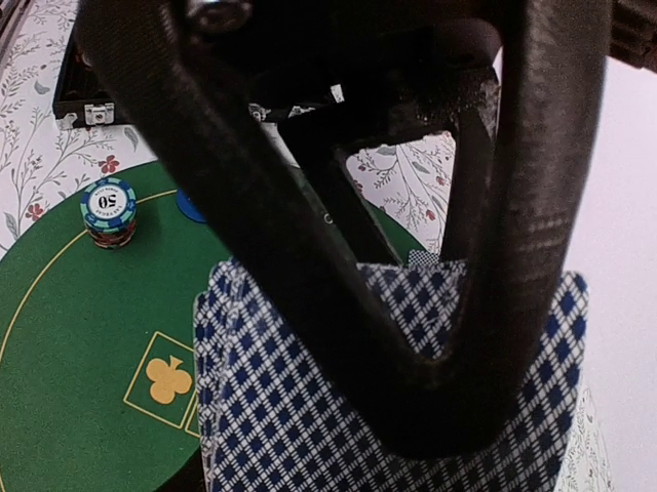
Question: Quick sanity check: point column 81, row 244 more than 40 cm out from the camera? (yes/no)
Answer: no

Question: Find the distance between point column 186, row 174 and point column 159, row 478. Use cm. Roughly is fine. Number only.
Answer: 23

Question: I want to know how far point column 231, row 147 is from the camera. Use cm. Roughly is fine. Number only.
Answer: 3

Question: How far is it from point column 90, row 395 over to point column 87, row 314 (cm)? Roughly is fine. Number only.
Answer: 6

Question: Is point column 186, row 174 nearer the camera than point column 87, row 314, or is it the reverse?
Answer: point column 186, row 174

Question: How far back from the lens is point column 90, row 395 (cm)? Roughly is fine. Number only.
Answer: 18

